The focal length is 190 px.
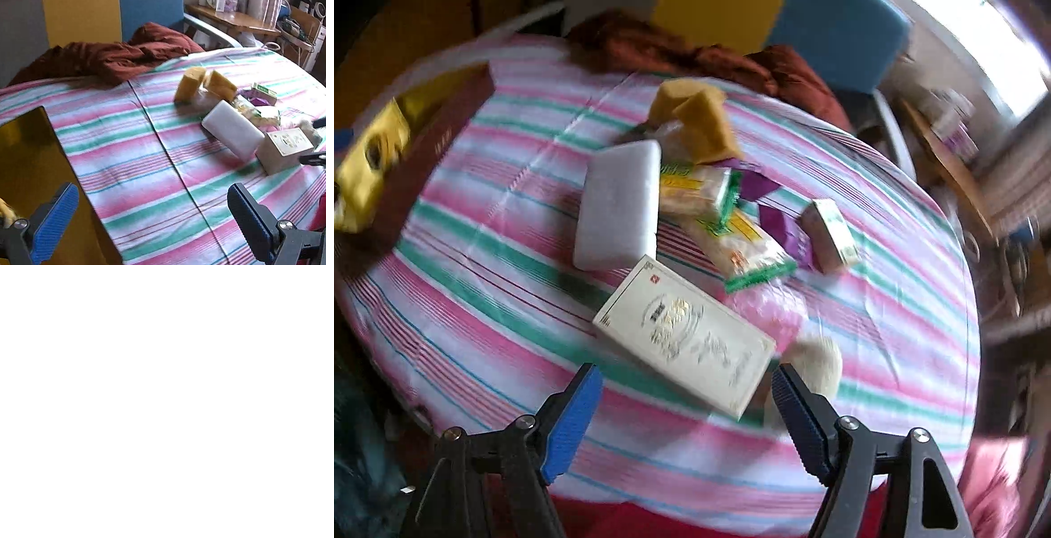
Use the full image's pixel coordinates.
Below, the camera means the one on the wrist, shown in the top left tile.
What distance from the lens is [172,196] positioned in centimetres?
24.2

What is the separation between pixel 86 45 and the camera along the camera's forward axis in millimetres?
403

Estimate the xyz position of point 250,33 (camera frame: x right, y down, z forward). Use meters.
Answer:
(0.566, -0.624, 0.990)

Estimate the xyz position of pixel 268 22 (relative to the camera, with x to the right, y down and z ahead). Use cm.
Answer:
(93.8, -95.0, 126.6)

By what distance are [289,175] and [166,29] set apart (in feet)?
2.21

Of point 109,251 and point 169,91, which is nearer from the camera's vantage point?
point 109,251

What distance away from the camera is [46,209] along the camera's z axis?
0.07 metres

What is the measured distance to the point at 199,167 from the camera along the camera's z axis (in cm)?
27.8

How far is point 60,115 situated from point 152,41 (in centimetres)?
48.3

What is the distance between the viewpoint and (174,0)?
859 millimetres

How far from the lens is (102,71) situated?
384 millimetres

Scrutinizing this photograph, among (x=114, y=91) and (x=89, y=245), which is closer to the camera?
(x=89, y=245)

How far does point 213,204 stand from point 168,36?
24.68 inches

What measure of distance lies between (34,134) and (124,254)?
0.821 feet

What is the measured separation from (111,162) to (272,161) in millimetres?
250

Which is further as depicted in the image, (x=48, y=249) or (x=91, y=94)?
(x=91, y=94)

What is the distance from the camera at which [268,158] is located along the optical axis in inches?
10.77

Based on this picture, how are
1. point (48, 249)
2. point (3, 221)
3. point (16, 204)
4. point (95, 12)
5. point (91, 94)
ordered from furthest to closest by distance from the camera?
point (95, 12) → point (91, 94) → point (16, 204) → point (3, 221) → point (48, 249)

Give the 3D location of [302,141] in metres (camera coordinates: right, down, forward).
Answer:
(0.243, 0.016, 0.265)

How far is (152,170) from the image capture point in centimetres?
26.8

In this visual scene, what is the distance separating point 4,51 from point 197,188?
1.02m

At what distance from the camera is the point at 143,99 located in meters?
0.37

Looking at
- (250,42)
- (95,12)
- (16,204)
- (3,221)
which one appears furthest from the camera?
(250,42)
